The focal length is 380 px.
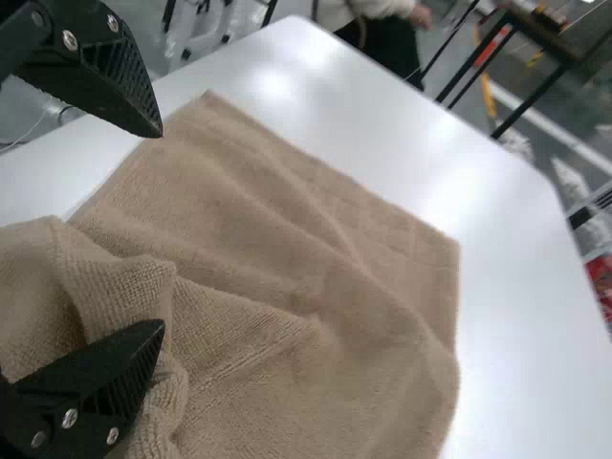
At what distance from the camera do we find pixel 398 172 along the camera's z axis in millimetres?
481

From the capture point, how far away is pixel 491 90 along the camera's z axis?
466.4 centimetres

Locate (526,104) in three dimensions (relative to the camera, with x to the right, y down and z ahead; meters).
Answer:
(0.967, -0.550, 1.671)

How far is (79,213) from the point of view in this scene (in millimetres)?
246

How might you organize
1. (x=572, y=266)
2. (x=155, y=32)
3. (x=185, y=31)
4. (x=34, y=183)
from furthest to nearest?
(x=155, y=32), (x=185, y=31), (x=572, y=266), (x=34, y=183)

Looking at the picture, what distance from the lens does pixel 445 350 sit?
288 millimetres

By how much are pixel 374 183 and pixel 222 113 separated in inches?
7.27

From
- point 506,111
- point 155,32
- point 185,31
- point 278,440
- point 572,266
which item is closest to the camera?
point 278,440

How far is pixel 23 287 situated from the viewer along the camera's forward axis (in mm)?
177

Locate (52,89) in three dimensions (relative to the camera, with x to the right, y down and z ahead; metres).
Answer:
(-0.086, -0.046, 0.124)

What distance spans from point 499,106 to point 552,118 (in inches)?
57.77

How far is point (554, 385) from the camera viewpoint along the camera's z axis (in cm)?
35.0

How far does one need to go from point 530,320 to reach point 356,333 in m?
0.243

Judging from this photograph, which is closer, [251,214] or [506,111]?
[251,214]

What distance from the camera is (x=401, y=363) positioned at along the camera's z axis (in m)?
0.261

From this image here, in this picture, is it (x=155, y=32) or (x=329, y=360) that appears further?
(x=155, y=32)

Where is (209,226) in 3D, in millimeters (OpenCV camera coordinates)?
(-75, -1, 283)

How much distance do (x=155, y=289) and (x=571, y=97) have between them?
28.161ft

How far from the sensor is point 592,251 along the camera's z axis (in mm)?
1146

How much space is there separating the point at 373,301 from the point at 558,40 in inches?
68.14

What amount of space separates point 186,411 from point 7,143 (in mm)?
1387

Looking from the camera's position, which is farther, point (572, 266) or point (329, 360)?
point (572, 266)

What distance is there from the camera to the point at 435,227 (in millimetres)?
439
